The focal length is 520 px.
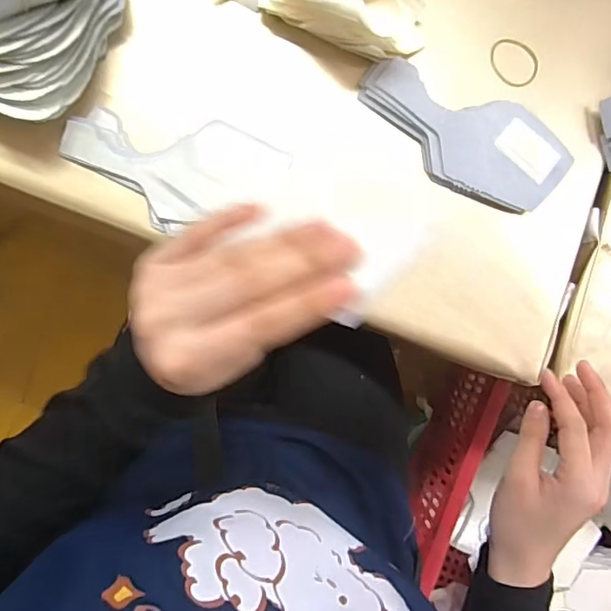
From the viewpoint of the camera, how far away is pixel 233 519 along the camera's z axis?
0.31 metres

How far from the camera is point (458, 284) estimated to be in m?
0.46

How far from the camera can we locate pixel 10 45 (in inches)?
14.79

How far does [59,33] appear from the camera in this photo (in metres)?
0.38

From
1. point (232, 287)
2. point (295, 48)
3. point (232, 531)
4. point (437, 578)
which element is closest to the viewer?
point (232, 287)

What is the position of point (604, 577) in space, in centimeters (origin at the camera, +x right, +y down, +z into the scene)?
(42.2, 37.7, 75.6)

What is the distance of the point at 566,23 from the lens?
0.46 m

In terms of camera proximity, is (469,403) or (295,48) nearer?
(295,48)

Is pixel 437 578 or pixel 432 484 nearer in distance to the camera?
pixel 437 578

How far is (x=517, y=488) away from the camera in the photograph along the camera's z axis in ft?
1.21

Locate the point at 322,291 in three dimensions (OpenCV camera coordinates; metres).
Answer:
(0.008, -0.007, 0.217)

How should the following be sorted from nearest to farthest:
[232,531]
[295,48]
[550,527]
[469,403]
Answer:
1. [232,531]
2. [550,527]
3. [295,48]
4. [469,403]

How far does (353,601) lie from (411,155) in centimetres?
34.6

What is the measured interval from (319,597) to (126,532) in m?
0.11

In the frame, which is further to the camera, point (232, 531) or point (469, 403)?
point (469, 403)

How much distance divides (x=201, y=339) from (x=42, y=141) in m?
0.31

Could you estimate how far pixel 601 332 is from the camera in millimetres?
458

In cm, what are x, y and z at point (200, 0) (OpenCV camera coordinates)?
(-9.3, -27.2, 44.2)

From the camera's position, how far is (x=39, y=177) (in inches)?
16.96

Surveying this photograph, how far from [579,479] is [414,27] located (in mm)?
384

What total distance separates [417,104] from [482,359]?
23.0 cm

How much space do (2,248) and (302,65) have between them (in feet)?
2.91

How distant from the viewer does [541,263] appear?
1.549 ft
